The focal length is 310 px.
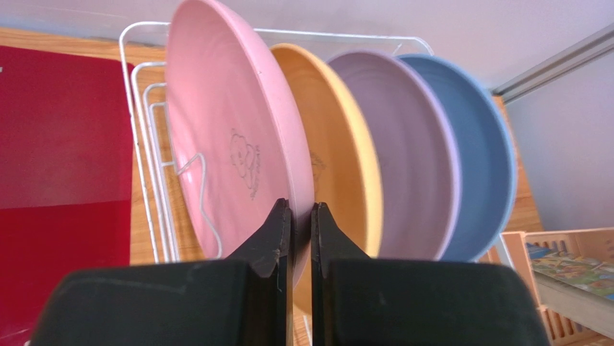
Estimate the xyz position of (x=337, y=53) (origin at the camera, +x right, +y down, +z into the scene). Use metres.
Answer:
(0.046, -0.160, 0.417)

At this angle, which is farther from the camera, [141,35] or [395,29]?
[395,29]

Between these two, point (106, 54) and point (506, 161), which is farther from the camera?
point (106, 54)

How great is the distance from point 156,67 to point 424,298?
37.1 cm

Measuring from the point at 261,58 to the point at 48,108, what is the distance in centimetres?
27.0

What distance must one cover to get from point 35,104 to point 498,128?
0.385 metres

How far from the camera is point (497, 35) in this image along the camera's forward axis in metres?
0.432

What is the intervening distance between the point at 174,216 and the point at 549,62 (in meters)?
0.631

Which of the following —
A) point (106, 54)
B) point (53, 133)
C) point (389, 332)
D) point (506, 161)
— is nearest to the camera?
point (389, 332)

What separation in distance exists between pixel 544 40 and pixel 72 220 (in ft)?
2.120

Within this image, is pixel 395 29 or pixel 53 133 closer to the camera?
pixel 53 133

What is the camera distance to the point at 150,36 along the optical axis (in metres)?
0.333

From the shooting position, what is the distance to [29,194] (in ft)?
0.846

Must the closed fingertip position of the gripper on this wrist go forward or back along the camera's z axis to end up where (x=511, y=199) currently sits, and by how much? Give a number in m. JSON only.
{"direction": "forward", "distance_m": 0.058}

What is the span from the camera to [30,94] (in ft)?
0.913

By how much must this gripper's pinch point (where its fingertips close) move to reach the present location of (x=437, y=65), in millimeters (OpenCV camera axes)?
(103, -98, 85)

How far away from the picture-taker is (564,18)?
421 mm

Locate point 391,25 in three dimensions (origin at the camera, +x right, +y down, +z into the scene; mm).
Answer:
(109, -181, 380)

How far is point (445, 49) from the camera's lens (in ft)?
1.462

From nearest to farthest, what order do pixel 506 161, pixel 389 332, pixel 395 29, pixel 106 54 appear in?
1. pixel 389 332
2. pixel 506 161
3. pixel 106 54
4. pixel 395 29

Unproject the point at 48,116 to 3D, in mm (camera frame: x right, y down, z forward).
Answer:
(-232, -51, 279)

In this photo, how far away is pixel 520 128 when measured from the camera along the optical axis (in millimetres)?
587

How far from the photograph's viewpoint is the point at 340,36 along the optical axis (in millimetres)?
379

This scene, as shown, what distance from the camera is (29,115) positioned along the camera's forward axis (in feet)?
0.898

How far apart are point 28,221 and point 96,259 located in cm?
6.1

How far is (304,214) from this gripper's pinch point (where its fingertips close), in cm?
2.7

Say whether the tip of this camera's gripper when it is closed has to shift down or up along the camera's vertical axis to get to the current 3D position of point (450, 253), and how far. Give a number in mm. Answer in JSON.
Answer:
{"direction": "down", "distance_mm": 49}
